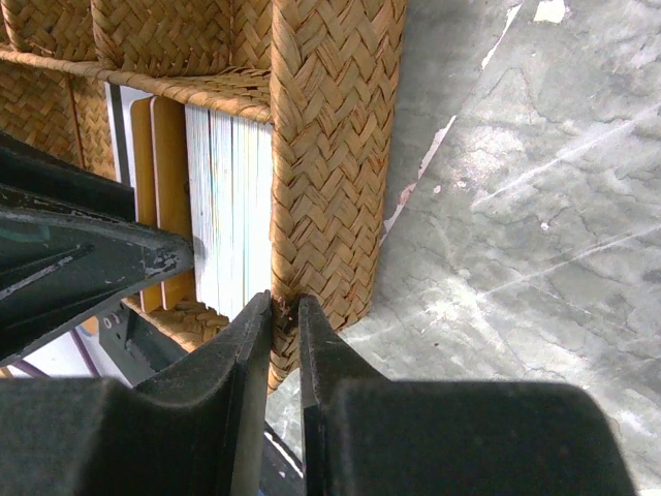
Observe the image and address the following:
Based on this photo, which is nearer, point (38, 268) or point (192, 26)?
point (38, 268)

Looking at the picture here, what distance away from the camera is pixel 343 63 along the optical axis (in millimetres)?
121

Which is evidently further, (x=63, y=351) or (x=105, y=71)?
(x=63, y=351)

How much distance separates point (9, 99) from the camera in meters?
0.265

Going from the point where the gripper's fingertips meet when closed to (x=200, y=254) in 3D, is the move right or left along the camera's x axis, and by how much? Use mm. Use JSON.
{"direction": "left", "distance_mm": 35}

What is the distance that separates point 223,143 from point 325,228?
0.044 metres

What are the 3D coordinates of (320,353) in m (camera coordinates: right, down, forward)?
(-0.002, 0.021, 0.091)

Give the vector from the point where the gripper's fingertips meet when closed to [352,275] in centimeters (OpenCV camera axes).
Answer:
(2.3, -0.8, 1.6)

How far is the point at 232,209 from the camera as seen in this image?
0.152 metres

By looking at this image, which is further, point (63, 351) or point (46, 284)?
point (63, 351)

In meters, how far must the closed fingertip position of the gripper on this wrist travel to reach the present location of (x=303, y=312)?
0.028

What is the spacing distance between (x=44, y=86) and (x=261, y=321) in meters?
0.266

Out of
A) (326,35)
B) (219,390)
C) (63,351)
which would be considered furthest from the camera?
(63,351)

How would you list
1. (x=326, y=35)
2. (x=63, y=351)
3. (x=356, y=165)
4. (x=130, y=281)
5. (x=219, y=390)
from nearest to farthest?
1. (x=219, y=390)
2. (x=326, y=35)
3. (x=356, y=165)
4. (x=130, y=281)
5. (x=63, y=351)

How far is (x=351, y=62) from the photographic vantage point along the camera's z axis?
12.4 centimetres

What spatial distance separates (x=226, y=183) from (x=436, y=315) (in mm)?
94

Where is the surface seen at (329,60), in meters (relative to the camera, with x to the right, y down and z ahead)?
(0.000, -0.049, 0.117)

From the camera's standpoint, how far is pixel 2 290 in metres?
0.141

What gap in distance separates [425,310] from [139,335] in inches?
9.98

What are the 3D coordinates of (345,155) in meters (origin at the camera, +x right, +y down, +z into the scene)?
(0.004, -0.028, 0.136)

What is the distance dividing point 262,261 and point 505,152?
0.085 metres

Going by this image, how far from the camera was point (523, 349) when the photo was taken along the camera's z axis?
160mm

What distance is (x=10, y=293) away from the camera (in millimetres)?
145

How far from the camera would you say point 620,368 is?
142 mm

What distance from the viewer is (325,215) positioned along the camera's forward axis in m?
0.139

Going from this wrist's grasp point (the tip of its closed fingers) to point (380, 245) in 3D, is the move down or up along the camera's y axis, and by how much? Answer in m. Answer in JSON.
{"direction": "up", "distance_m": 0.019}

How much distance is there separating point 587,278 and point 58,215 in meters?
0.166
